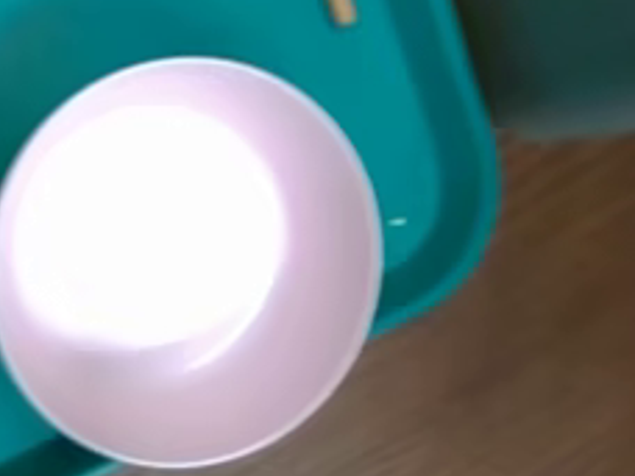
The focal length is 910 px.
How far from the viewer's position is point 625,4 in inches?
11.31

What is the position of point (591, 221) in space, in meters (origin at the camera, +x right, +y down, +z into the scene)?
(0.108, -0.007, 0.383)

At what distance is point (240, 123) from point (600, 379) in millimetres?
198

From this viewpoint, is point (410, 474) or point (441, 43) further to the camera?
point (410, 474)

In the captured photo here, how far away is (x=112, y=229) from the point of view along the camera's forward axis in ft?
0.937

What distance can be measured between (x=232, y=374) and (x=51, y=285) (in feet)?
0.217

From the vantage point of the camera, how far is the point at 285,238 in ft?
1.034

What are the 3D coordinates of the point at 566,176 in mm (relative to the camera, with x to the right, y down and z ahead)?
(97, -24, 376)

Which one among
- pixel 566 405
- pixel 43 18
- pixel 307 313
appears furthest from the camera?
pixel 566 405

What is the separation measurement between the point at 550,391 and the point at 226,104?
7.44 inches

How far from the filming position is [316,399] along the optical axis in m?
0.284

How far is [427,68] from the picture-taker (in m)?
0.334

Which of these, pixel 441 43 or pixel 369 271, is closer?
pixel 369 271

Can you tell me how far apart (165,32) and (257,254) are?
0.271 feet

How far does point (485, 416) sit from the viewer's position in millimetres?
370

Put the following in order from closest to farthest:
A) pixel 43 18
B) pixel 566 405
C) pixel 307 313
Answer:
pixel 43 18, pixel 307 313, pixel 566 405

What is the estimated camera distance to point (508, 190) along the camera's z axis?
0.365 metres

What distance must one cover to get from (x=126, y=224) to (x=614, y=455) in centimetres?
23.4

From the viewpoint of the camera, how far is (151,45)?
0.298 metres

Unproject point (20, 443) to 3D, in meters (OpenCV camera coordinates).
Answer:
(-0.100, 0.069, 0.293)

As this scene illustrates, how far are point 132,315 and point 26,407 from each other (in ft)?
0.156

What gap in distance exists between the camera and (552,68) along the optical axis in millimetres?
322

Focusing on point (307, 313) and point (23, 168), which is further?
point (307, 313)
